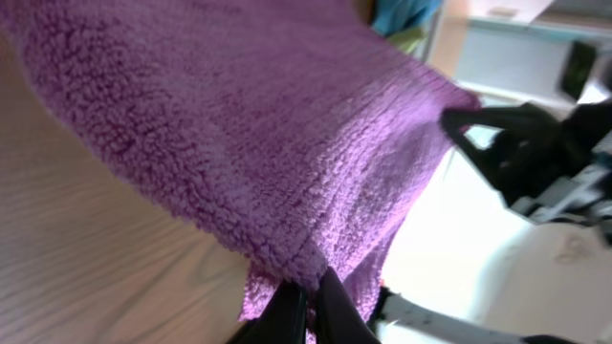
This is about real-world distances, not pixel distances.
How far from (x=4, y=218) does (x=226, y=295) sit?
25.5cm

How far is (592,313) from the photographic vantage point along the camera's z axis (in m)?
3.09

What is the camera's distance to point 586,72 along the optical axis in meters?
0.22

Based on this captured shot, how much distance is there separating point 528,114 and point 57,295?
0.34m

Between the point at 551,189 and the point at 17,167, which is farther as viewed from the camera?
the point at 551,189

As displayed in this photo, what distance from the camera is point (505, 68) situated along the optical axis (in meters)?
2.88

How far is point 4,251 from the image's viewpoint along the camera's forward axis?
0.15 metres

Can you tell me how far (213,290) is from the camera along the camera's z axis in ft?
1.09

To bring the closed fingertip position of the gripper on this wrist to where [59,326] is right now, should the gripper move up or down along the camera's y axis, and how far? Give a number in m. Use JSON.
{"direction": "down", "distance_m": 0.060}

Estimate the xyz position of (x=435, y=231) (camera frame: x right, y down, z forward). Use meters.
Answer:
(1.449, 0.679, 3.529)

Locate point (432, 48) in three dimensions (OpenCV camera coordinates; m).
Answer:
(0.457, -0.456, 1.134)

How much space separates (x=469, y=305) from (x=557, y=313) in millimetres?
818

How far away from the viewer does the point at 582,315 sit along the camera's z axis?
3.13 m

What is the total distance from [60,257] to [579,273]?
421.7 centimetres

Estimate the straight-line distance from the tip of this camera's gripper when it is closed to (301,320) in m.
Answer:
0.03

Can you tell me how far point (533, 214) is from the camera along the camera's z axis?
235 mm

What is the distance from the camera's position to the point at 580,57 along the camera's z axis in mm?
228

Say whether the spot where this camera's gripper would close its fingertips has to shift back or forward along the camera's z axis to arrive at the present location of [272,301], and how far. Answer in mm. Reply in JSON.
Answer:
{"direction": "back", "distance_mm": 26}

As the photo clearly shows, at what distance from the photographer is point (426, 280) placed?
11.890ft

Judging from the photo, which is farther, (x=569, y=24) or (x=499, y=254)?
(x=499, y=254)

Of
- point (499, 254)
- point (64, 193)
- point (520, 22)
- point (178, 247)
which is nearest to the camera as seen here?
point (64, 193)

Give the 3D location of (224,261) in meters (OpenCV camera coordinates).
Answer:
(-0.090, 0.096, 0.332)

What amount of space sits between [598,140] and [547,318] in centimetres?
410.1

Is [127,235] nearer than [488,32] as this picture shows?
Yes

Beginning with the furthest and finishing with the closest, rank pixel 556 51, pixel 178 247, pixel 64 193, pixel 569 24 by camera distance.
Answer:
pixel 556 51 > pixel 569 24 > pixel 178 247 > pixel 64 193

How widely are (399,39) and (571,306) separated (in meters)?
4.04

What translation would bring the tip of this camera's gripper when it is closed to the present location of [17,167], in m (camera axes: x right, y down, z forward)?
(-0.133, -0.036, 0.046)
